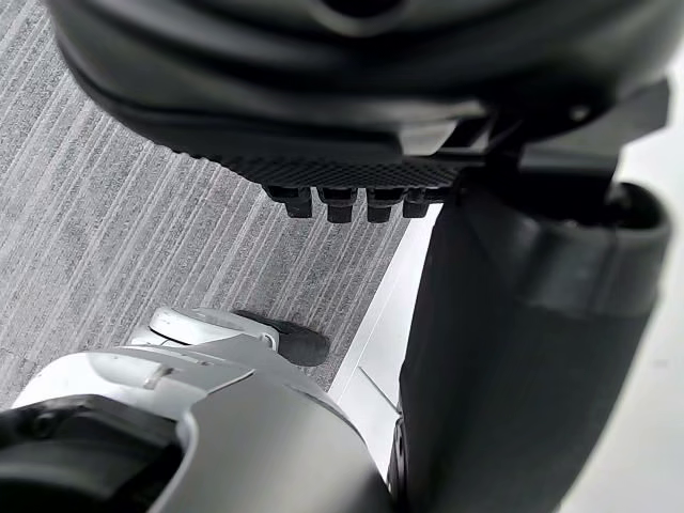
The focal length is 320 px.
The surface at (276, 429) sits 0.065 m from the camera.
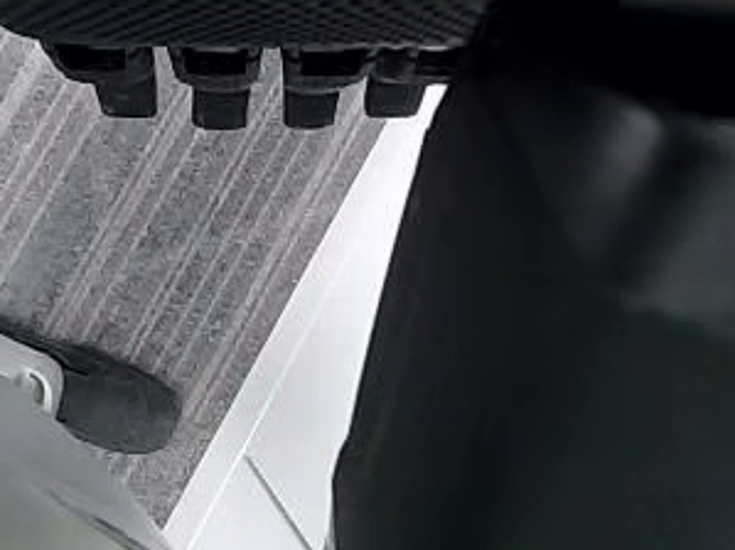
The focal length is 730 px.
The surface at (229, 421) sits 0.593 m from the camera.
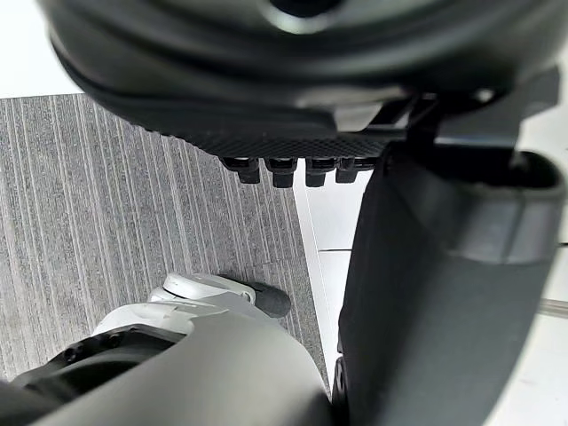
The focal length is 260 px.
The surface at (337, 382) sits 0.078 m from the camera.
